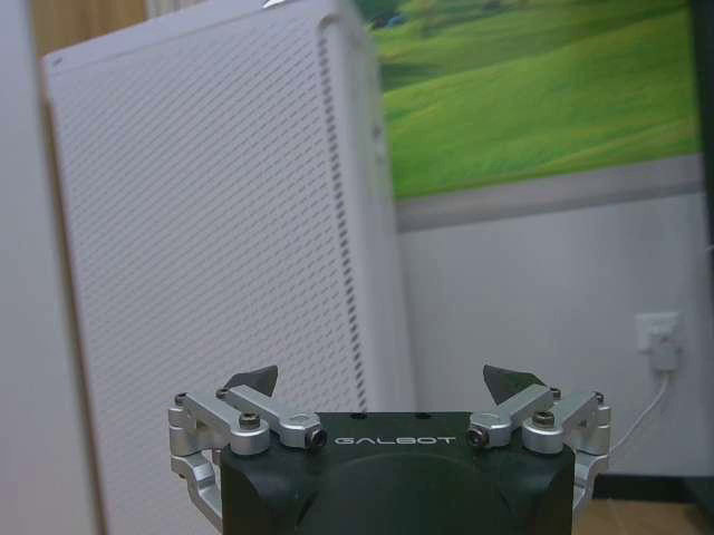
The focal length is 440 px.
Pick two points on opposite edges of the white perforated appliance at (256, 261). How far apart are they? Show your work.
Real span ≈ 58.7 cm
Edge pixels: (74, 285), (395, 243)
Span in pixels = √((395 − 74)² + (285 − 243)²) = 324 px
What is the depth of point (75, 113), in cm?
75.8
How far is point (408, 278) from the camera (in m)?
1.118
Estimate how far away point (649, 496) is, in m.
0.988
